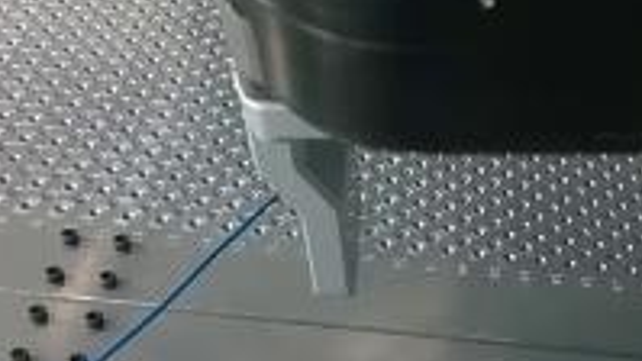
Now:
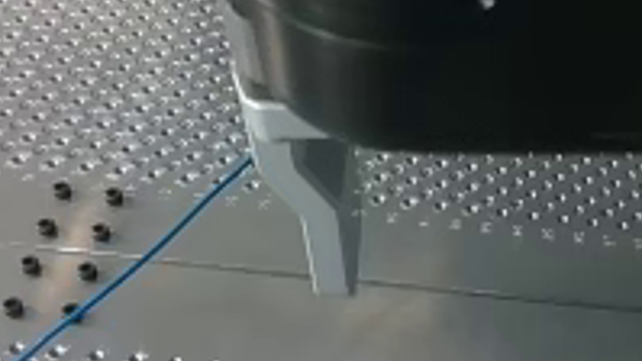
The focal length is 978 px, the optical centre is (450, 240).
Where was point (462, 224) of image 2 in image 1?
[470, 268]
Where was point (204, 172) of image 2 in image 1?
[212, 217]
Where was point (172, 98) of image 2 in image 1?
[181, 142]
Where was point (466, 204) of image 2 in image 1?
[473, 249]
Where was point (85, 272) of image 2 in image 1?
[91, 320]
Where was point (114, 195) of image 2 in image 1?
[122, 241]
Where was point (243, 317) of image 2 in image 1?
out of view
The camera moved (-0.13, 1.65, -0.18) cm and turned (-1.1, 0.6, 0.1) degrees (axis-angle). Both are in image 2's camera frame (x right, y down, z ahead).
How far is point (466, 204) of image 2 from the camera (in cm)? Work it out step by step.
Match in image 1: (473, 249)
Lens distortion: small
Corrected for the turn = (473, 249) rotated by (1.1, -0.6, -0.1) degrees = (463, 230)
Disparity in y = 230 - 204 = 26 px
Pixels from centre = 230 - 240 = -10 px
Depth = (focal length · move down - pixels from centre · move ahead) / disparity = (978 · 1.65 - (-10) · (-0.18)) / 26 = (1613.7 - 1.8) / 26 = 1611.9 / 26 = 62.0 cm
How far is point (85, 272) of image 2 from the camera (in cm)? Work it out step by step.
Match in image 1: (91, 320)
Lens distortion: small
Corrected for the turn = (91, 320) rotated by (1.1, -0.6, -0.1) degrees = (80, 302)
Disparity in y = 302 - 272 = 30 px
Pixels from centre = 302 - 240 = 62 px
Depth = (focal length · move down - pixels from centre · move ahead) / disparity = (978 · 1.65 - 62 · (-0.18)) / 30 = (1613.7 - (-11.16)) / 30 = 1624.86 / 30 = 54.2 cm
